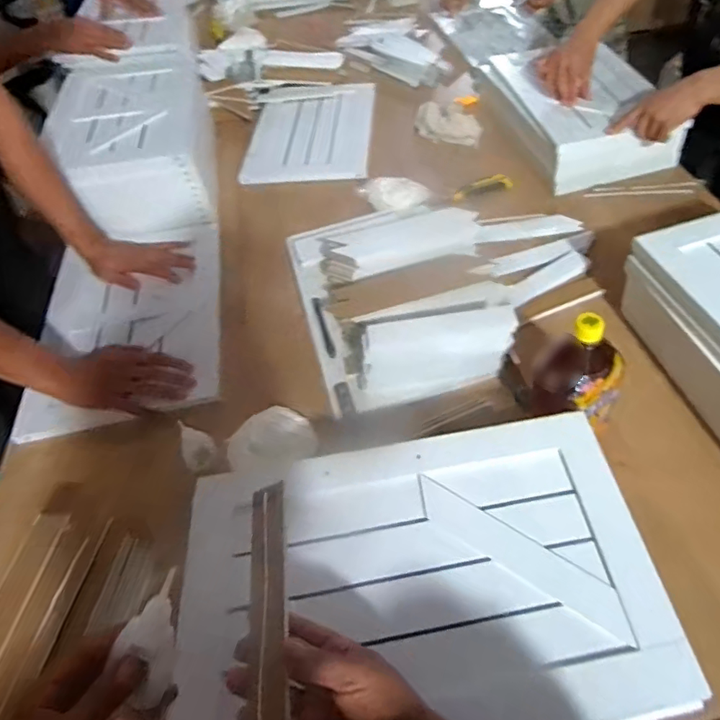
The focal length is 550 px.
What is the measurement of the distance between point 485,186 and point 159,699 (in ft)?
3.187

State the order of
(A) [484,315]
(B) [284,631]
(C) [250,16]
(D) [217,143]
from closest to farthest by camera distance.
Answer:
(B) [284,631] → (A) [484,315] → (D) [217,143] → (C) [250,16]

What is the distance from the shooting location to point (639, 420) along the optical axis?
73.0 cm

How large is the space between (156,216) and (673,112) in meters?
0.959

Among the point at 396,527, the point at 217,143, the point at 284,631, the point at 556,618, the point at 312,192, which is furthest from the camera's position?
the point at 217,143

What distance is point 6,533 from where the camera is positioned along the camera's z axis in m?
0.748

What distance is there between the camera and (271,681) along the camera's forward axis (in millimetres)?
393

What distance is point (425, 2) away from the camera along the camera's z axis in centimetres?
193.1

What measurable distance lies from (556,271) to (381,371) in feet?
1.186

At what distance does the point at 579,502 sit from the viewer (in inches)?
20.98

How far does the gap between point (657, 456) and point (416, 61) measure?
4.223ft

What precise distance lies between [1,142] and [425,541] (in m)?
0.846

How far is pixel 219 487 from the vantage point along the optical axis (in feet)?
1.950

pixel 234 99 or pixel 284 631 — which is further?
pixel 234 99

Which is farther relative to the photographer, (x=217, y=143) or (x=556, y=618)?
(x=217, y=143)

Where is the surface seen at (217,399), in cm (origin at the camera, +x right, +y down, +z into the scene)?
(-19.9, 5.5, 83.3)

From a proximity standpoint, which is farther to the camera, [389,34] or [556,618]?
[389,34]

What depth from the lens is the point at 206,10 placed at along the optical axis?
6.140 feet

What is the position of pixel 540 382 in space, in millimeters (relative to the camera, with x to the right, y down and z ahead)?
(235, 29, 692)

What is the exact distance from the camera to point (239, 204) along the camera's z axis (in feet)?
3.866

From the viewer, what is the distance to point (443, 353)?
0.745m

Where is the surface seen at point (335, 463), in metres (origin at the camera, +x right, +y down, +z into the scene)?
(-0.023, 0.108, 0.602)

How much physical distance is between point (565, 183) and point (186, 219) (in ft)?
2.445
